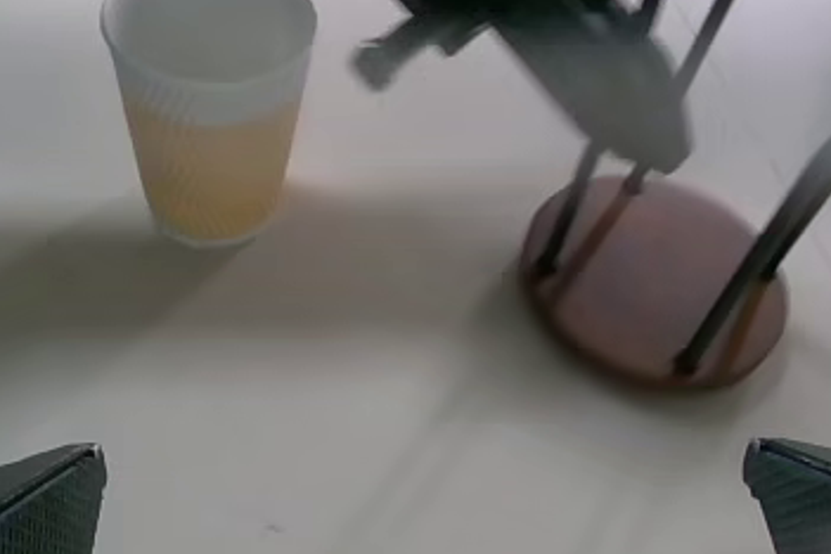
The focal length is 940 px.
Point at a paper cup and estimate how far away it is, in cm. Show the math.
Pixel: (211, 36)
Edges: (119, 84), (295, 119)
Apparent size = sqrt((295 - 119)^2 + (119 - 84)^2) = 179 px
True size ≈ 6.1 cm
Distance = focal length * true size / apparent size = 940 * 6.1 / 179 = 32.0 cm
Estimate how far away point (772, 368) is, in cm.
36.7
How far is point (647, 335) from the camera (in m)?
0.36
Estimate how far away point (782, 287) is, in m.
0.38
